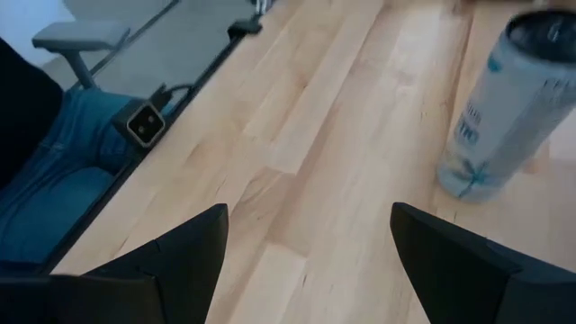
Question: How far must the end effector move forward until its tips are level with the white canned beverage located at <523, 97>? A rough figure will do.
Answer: The white canned beverage located at <523, 97>: 9cm.

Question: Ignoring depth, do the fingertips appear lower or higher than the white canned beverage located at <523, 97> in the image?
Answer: The fingertips are lower in the image.

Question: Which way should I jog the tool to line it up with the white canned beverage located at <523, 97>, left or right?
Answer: Right, that's it.

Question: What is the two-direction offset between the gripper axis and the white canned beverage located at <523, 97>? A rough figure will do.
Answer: Move the gripper 14cm right and 3cm up.

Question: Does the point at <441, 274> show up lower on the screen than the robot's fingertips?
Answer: Yes.

